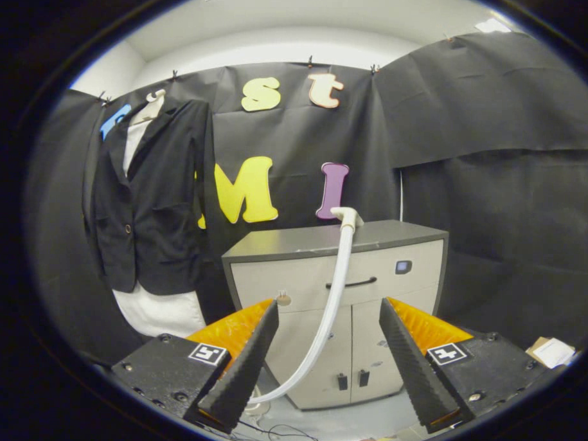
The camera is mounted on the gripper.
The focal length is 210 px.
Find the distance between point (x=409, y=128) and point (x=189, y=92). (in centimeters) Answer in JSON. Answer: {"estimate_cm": 119.4}
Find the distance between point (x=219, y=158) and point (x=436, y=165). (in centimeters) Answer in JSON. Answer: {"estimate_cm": 92.9}
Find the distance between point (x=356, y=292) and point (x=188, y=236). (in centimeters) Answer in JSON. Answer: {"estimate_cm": 41.5}
